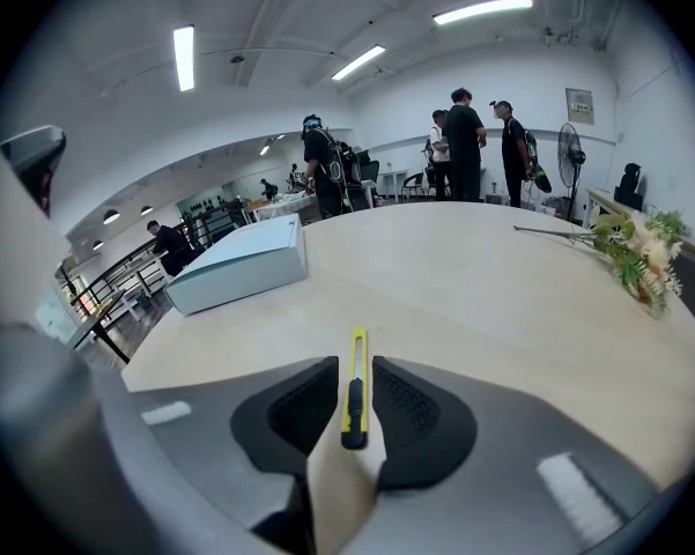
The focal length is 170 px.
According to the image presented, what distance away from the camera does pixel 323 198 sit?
1.473m

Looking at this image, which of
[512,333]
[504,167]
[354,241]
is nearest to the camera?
[512,333]

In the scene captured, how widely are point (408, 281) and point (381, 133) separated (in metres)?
5.314

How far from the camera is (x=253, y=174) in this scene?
514.7 cm

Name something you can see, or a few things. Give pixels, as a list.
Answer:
- utility knife [353, 392]

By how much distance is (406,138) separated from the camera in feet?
11.166

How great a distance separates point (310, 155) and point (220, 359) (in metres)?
1.576

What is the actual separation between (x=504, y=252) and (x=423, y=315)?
19.6 cm

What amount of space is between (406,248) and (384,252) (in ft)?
0.134

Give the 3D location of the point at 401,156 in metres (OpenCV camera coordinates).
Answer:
(1.408, -3.175, 3.875)

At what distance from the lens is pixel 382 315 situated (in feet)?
0.575

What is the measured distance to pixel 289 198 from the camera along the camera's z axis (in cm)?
177.4

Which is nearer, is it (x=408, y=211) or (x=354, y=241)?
(x=354, y=241)

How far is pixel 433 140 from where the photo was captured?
2103 millimetres

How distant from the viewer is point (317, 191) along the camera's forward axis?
1.469 metres

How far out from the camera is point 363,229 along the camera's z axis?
0.432 metres

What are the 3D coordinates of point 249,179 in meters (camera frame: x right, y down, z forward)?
(-3.467, -3.373, 5.163)

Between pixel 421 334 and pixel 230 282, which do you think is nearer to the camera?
pixel 421 334
